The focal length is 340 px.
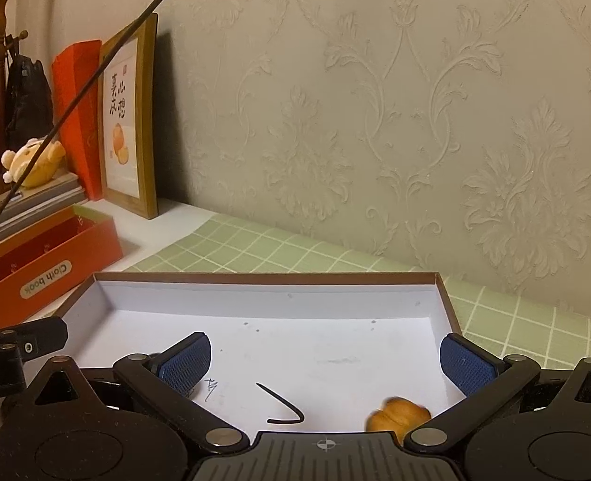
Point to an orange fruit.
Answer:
(397,416)

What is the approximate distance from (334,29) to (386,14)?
62 millimetres

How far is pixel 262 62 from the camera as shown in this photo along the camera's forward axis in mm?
400

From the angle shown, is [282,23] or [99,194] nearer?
[282,23]

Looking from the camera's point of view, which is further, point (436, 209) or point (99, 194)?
point (99, 194)

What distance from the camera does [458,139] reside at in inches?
11.54

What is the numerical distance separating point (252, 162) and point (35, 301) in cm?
34.5

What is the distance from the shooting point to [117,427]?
0.181ft

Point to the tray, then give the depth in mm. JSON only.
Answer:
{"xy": [262, 277], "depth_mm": 291}

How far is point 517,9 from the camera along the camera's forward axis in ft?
0.668

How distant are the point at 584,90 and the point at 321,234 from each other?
34.5cm

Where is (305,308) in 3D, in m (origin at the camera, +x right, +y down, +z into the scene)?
(0.008, 0.057, 0.291)

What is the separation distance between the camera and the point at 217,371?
0.251 m

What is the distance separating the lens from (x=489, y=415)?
0.059 meters

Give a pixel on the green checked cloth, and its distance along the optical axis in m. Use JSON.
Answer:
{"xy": [561, 336], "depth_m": 0.228}

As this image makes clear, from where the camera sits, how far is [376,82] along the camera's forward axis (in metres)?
0.322

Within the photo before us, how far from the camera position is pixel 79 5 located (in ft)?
2.295

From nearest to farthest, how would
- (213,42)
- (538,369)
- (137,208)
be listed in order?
(538,369) → (213,42) → (137,208)

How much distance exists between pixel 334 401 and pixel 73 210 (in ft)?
1.722

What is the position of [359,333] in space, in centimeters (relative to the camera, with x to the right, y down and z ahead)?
(5.2, 7.5, 27.4)
